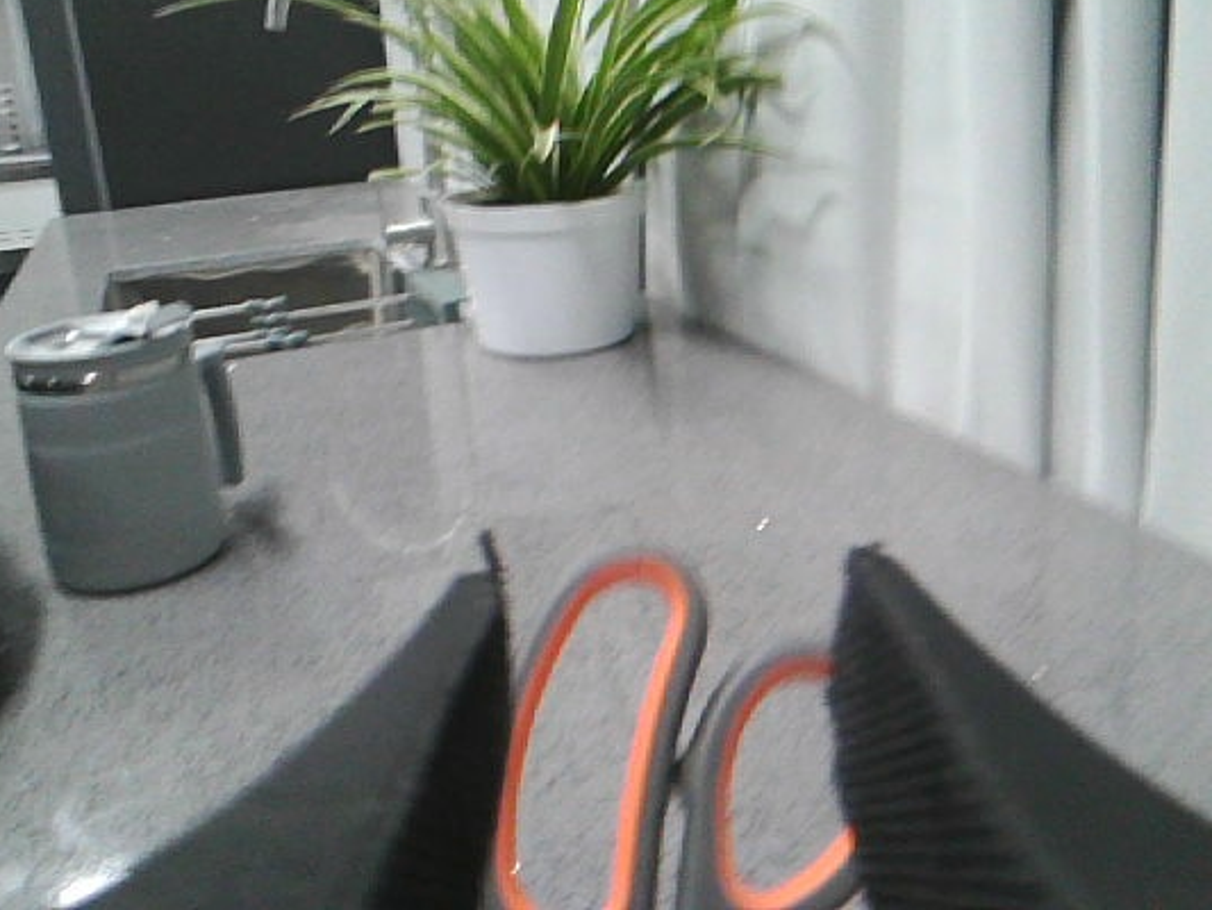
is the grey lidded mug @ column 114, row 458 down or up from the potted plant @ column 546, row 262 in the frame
down

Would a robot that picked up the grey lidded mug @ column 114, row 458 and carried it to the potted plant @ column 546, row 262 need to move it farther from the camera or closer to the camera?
farther

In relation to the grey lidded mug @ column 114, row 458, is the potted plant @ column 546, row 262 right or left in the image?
right

